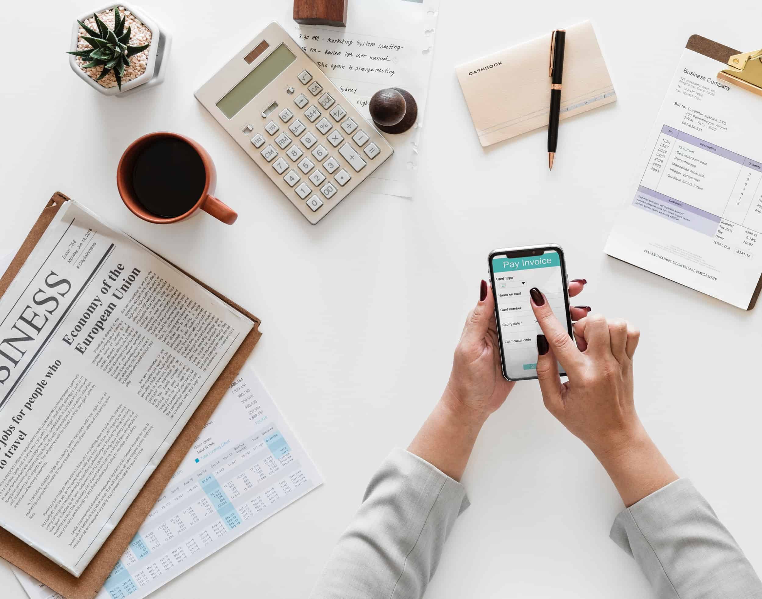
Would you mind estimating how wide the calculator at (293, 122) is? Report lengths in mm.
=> I'd put it at 113 mm.
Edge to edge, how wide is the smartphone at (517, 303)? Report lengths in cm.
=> I'd put it at 7.2 cm.
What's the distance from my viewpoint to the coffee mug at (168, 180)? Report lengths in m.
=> About 0.666 m.
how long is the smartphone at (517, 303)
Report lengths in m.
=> Probably 0.130 m.
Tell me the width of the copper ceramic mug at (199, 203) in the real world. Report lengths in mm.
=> The copper ceramic mug at (199, 203): about 87 mm.
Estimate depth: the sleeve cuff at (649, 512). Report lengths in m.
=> That's 0.662 m.
